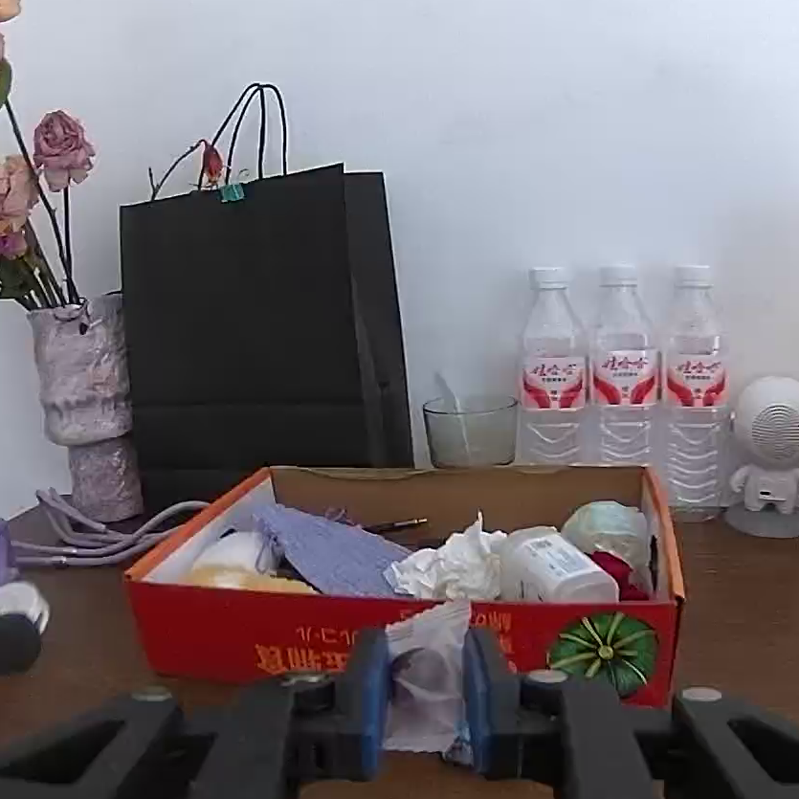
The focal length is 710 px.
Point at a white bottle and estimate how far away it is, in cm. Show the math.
Position in the image: (553, 350)
Opposite edges: (521, 364), (587, 367)
Apparent size = sqrt((587 - 521)^2 + (367 - 364)^2) = 66 px
Physical size: about 5.7 cm
Depth = focal length * physical size / apparent size = 710 * 5.7 / 66 = 61.3 cm
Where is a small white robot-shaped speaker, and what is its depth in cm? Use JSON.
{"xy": [776, 419], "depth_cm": 54.1}
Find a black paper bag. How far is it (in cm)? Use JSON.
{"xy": [260, 306], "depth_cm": 59.2}
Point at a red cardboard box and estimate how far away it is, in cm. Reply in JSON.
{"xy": [196, 631], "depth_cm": 40.7}
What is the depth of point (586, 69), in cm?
55.5
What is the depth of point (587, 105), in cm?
56.8
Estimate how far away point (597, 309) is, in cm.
60.1
